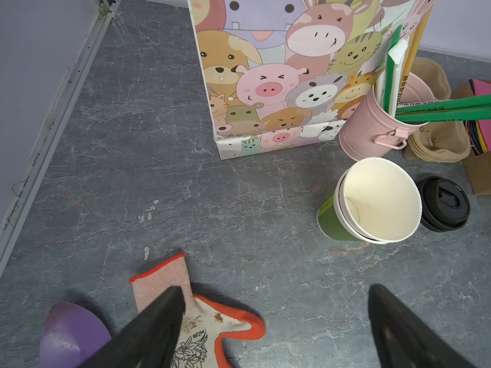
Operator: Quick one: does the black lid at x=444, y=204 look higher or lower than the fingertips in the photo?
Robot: higher
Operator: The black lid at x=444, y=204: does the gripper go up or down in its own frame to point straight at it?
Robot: down
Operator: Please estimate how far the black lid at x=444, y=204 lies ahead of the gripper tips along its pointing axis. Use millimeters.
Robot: 218
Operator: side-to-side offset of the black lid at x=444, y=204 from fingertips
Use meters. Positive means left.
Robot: -0.279
